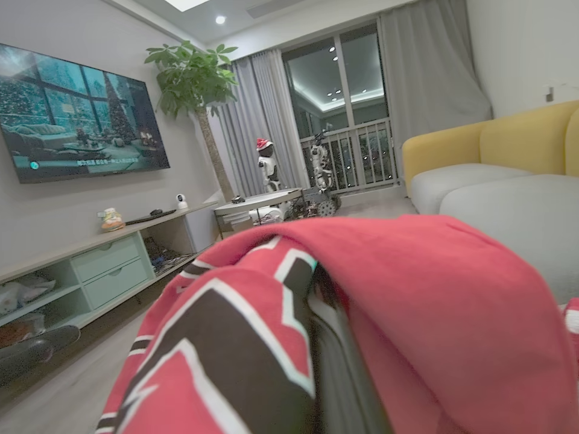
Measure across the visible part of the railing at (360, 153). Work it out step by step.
Actual span: about 80.2 cm
Edge pixels: (355, 126), (367, 188)
Apparent span = sqrt((367 - 355)^2 + (188 - 126)^2) = 63 px
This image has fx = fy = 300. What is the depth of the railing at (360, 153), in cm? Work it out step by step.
Depth = focal length * actual span / apparent span = 300 * 80.2 / 63 = 381.9 cm
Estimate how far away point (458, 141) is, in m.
2.514
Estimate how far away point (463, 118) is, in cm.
309.4
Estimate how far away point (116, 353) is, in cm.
138.3
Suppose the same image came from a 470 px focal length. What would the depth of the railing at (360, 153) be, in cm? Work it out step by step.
Depth = focal length * actual span / apparent span = 470 * 80.2 / 63 = 598.3 cm
